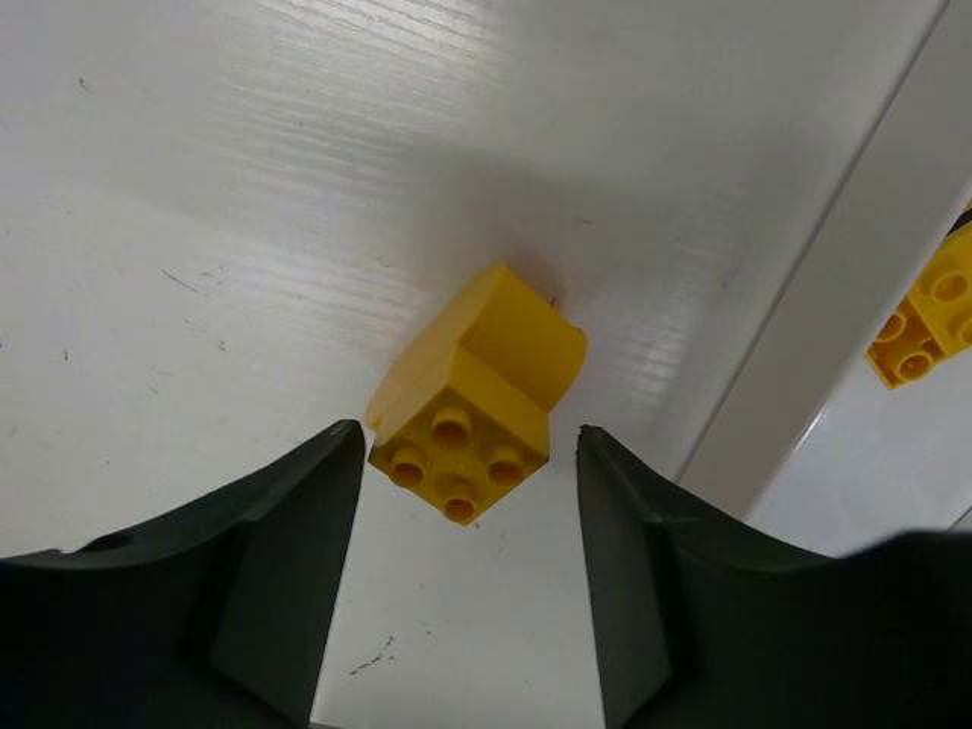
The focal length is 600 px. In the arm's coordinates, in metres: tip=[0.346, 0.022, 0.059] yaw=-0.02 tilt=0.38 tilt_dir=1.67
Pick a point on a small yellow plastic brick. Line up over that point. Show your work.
Small yellow plastic brick: at (457, 416)
Going straight down, the gripper lands at: (461, 436)
Gap right in the picture ≈ 0.001 m
Gap up in the picture ≈ 0.014 m
Picture right, in the arm's axes = (cos(yaw), sin(yaw)) = (cos(-0.02), sin(-0.02)) = (1.000, -0.020)
Picture up, in the arm's axes = (-sin(yaw), cos(yaw)) = (0.020, 1.000)
Move = gap right × picture right + gap up × picture up = 0.001 × (1.000, -0.020) + 0.014 × (0.020, 1.000) = (0.001, 0.014) m
New position = tip + move = (0.346, 0.022) + (0.001, 0.014) = (0.347, 0.036) m
Distance to move = √(0.001² + 0.014²) = 0.014 m
Lined up already (within 0.02 m)? 0.014 < 0.02, so yes
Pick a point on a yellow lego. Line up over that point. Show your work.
Yellow lego: at (930, 327)
Going straight down, the gripper lands at: (461, 436)
Gap right in the picture ≈ 0.122 m
Gap up in the picture ≈ 0.023 m
Picture right, in the arm's axes = (cos(yaw), sin(yaw)) = (cos(-0.02), sin(-0.02)) = (1.000, -0.020)
Picture up, in the arm's axes = (-sin(yaw), cos(yaw)) = (0.020, 1.000)
Move = gap right × picture right + gap up × picture up = 0.122 × (1.000, -0.020) + 0.023 × (0.020, 1.000) = (0.122, 0.021) m
New position = tip + move = (0.346, 0.022) + (0.122, 0.021) = (0.468, 0.043) m
Distance to move = √(0.122² + 0.021²) = 0.124 m
Lined up already (within 0.02 m)? 0.124 ≥ 0.02, so no
